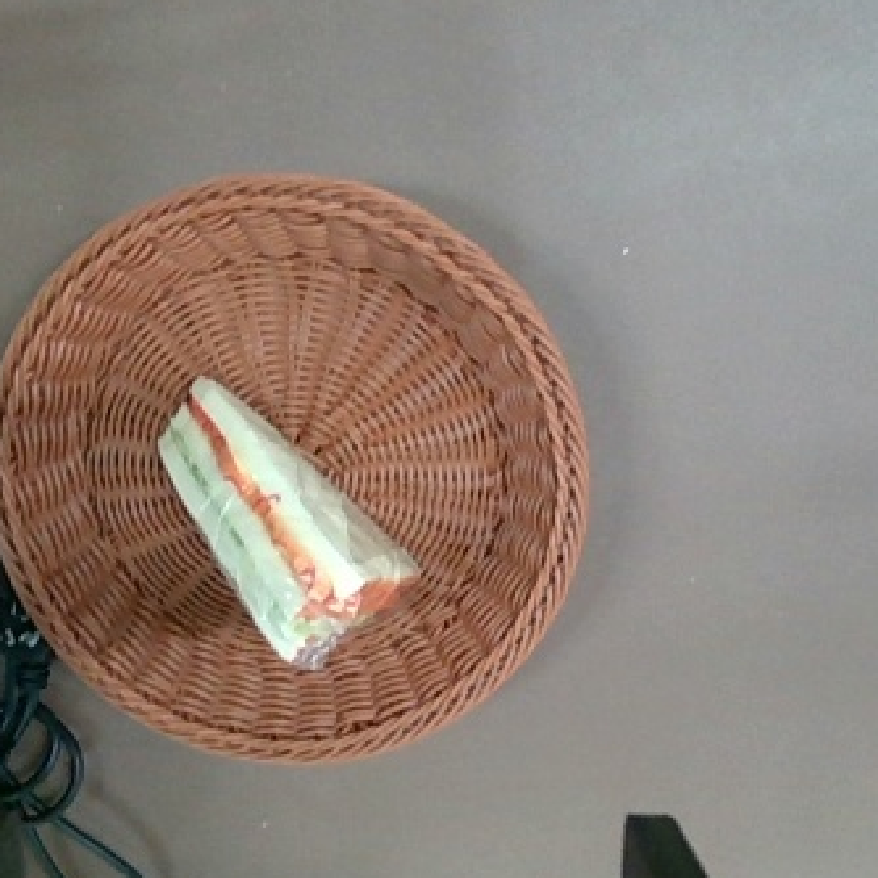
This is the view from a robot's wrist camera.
What advance is still needed to bring the fingertips level with the basket at 356,319? Roughly is fine. Spell it out. Answer: Three hundred sixty-three millimetres.
